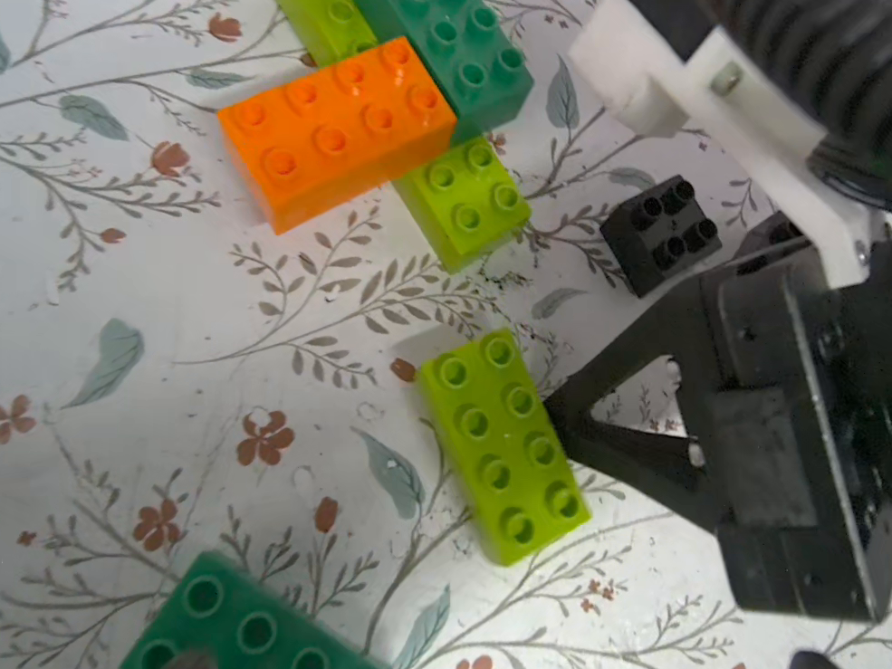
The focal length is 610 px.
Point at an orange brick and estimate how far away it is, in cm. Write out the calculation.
Position in the image: (330, 134)
Edge pixels: (247, 173), (433, 85)
Size in pixels = sqrt((433 - 247)^2 + (173 - 85)^2) = 206 px
Physical size: about 6.2 cm
Distance from the camera = focal length * physical size / size in pixels = 610 * 6.2 / 206 = 18.4 cm
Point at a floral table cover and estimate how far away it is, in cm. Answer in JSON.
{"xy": [29, 379], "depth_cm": 17.6}
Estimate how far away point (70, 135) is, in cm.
19.6
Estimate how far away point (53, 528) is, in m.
0.168
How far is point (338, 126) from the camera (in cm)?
17.7
